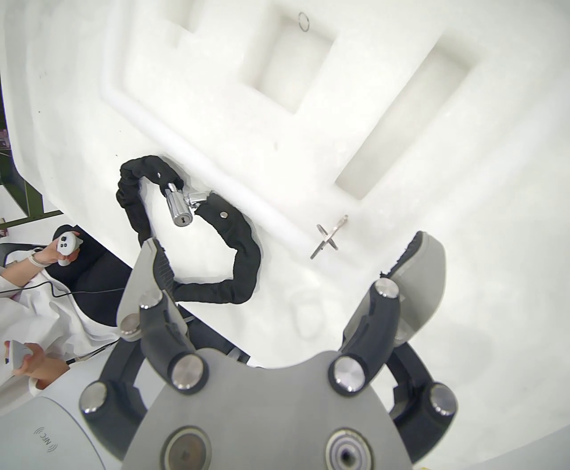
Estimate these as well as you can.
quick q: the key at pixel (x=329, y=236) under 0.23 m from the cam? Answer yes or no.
Yes
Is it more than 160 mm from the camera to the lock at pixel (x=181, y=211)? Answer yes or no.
Yes
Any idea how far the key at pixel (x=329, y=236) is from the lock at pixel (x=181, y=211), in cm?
About 14.5 cm apart.
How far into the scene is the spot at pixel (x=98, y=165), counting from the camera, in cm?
Looks like 31.1 cm.
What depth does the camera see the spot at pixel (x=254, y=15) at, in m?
0.131 m from the camera.
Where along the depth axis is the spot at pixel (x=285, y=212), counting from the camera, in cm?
The spot at pixel (x=285, y=212) sits about 16.5 cm away.
